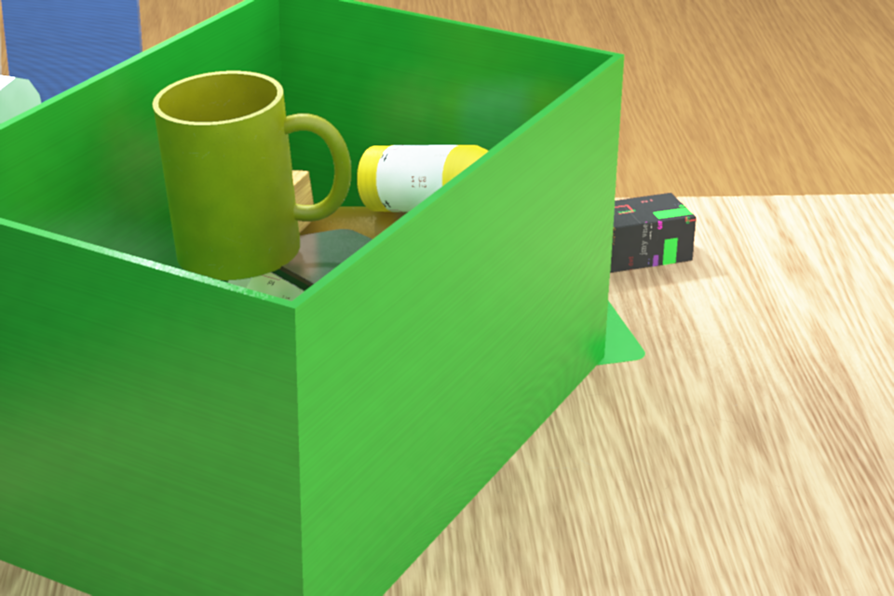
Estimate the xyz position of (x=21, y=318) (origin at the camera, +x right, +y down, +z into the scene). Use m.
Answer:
(-0.219, 0.011, 0.920)

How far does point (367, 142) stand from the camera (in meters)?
1.240

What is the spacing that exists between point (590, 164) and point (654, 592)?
27.5 cm

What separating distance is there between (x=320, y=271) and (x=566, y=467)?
19.6 centimetres

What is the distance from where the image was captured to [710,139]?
3488 mm

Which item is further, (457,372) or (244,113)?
(244,113)

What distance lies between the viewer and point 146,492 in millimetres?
930

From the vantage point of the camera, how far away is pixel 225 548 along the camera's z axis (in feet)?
3.014

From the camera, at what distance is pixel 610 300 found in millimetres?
1298

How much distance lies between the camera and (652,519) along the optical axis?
1.060m

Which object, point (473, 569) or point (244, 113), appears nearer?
point (473, 569)

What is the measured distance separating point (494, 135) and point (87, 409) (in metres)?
0.378

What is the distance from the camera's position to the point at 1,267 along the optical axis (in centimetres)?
91.1

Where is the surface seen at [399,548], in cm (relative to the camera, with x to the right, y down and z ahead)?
(-2.7, 14.0, 99.7)

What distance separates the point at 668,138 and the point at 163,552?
8.687 feet

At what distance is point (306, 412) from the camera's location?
0.861 metres

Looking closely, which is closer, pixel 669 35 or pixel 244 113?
pixel 244 113
